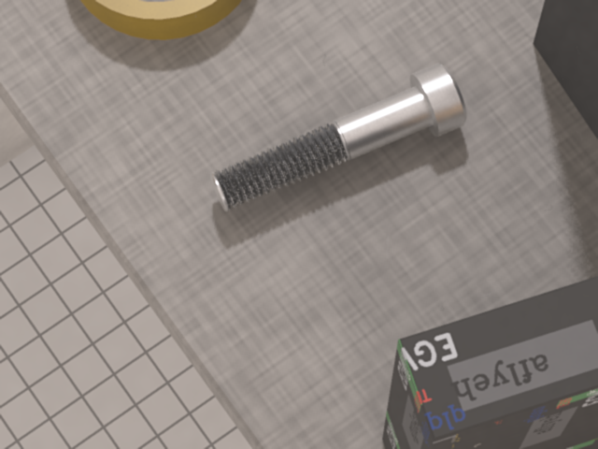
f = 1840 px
Which is closer: the spot at (482, 325), the bolt at (348, 137)?
the spot at (482, 325)
Which is closer: the spot at (413, 441), the spot at (471, 301)?
the spot at (413, 441)
How far away from the viewer does the spot at (293, 151) sit (cm)?
82.8 centimetres
I want to know how far the spot at (572, 12) is from the camera. (in cm)
79.8 centimetres
Please tell me the depth of the spot at (218, 81) as seen from the camera. (in cm)
86.4 centimetres
I need to know: is the spot at (335, 173) over 100 centimetres from the camera? Answer yes or no.
no
distance the bolt at (348, 137) and the spot at (572, 12)
(in cm)
11.4 centimetres
For the log: distance between the spot at (218, 81) and the spot at (482, 325) (cm)?
26.4 centimetres
